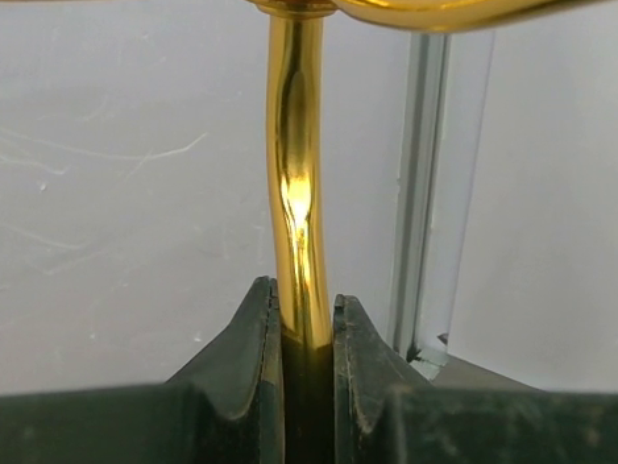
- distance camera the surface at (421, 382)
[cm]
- Roughly 8.3 cm
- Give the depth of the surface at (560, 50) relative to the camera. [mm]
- Roughly 493 mm
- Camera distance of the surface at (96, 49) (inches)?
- Roughly 11.0 in
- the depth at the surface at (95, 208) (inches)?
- Roughly 11.9 in
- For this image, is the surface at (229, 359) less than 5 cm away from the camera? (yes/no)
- No
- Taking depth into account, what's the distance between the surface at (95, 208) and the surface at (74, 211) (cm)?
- Roughly 1.2 cm
